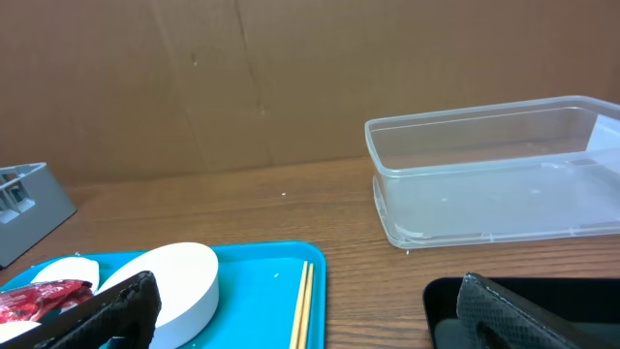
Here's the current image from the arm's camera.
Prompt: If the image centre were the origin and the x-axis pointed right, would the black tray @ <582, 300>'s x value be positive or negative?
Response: positive

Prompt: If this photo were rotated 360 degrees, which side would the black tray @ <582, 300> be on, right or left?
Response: right

